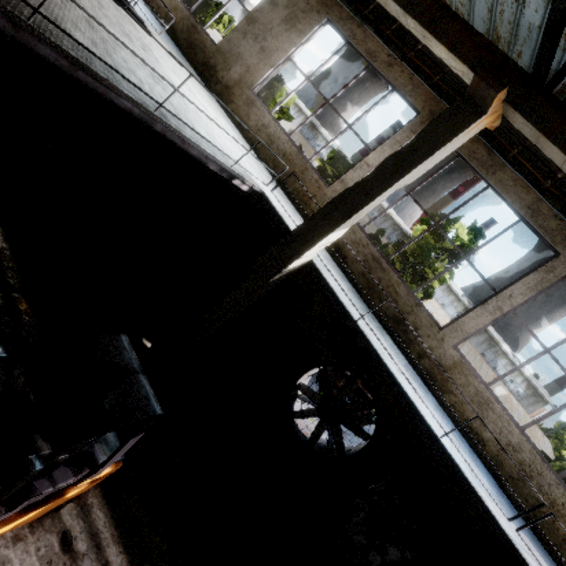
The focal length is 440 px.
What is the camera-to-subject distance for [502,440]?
907 cm

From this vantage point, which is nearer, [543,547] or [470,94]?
[470,94]

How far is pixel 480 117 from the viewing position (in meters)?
6.76

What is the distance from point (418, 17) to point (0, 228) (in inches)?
323

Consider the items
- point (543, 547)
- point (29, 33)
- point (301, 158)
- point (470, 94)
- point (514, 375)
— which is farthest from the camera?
point (514, 375)

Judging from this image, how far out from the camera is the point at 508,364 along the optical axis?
4853 cm

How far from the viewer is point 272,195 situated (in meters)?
9.16

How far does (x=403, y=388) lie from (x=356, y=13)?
9052 mm

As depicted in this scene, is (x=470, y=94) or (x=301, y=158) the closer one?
(x=470, y=94)

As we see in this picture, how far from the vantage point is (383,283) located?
10.1 metres

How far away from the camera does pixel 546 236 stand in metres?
9.10

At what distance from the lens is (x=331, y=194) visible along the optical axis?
10.7m

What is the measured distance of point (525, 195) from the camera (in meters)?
9.28

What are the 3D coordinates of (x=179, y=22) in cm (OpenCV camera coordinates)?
(-323, -809, 1288)

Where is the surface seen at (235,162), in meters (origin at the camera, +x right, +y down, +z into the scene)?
(-0.81, -2.02, 7.18)

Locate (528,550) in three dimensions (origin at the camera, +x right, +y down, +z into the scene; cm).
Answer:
(360, 395, 727)

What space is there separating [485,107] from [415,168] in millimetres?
1257

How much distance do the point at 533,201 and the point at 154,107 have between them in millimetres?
7619

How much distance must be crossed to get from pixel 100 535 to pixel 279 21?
1223cm

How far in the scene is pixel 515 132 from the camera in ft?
30.7

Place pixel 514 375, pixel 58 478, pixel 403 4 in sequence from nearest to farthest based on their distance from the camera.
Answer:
1. pixel 58 478
2. pixel 403 4
3. pixel 514 375

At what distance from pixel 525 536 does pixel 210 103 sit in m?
10.7

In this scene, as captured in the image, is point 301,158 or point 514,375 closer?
point 301,158
